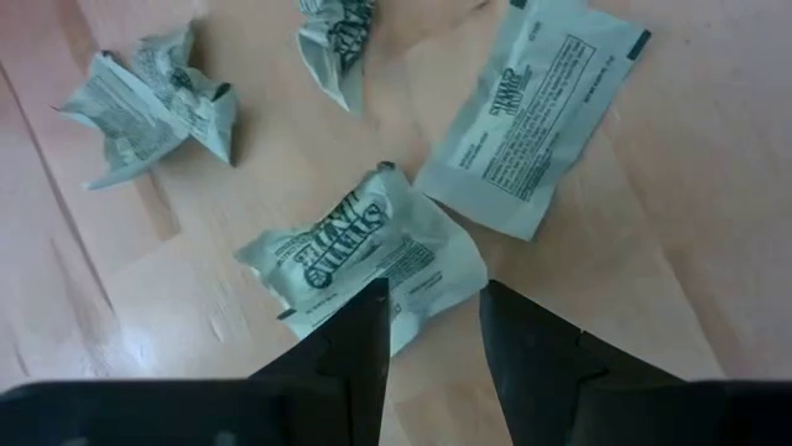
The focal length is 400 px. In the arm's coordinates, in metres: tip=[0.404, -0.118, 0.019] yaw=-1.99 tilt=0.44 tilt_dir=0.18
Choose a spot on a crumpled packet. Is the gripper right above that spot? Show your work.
Crumpled packet: pixel (359, 248)
Spot straight below the gripper: (437, 295)
Error right in the image ~ -0.021 m
Error up in the image ~ 0.013 m
Image right, in the arm's axes = (cos(yaw), sin(yaw)) = (cos(-1.99), sin(-1.99)) = (-0.407, -0.913)
Image up, in the arm's axes = (-sin(yaw), cos(yaw)) = (0.913, -0.407)
Move = error right * image right + error up * image up = -0.021 * (-0.407, -0.913) + 0.013 * (0.913, -0.407) = (0.020, 0.014) m
Goal = tip + move = (0.404, -0.118) + (0.020, 0.014) = (0.424, -0.104) m
Distance to move = sqrt(0.020**2 + 0.014**2) = 0.024 m
Lined up (within 0.02 m)? 0.024 >= 0.02, so no
